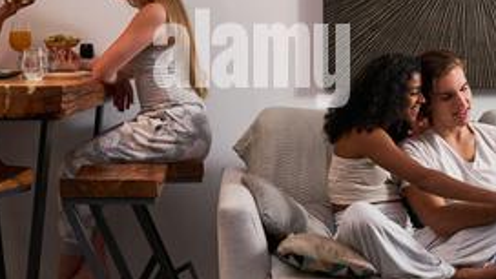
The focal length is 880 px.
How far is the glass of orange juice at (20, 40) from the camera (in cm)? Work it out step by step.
Opposite edges: (19, 24), (19, 60)
Physical size ≈ 13.1 cm
Apparent size = 60 - 24 = 36 px
Distance = focal length × physical size / apparent size = 880 × 13.1 / 36 = 320.2 cm
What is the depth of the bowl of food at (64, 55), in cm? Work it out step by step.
Opposite edges: (62, 33), (62, 71)
Physical size ≈ 13.9 cm
Apparent size = 71 - 33 = 38 px
Distance = focal length × physical size / apparent size = 880 × 13.9 / 38 = 321.9 cm
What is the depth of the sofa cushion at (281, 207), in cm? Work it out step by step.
Opposite edges: (243, 173), (275, 249)
Physical size ≈ 23.7 cm
Apparent size = √((275 - 243)² + (249 - 173)²) = 82 px
Distance = focal length × physical size / apparent size = 880 × 23.7 / 82 = 254.3 cm
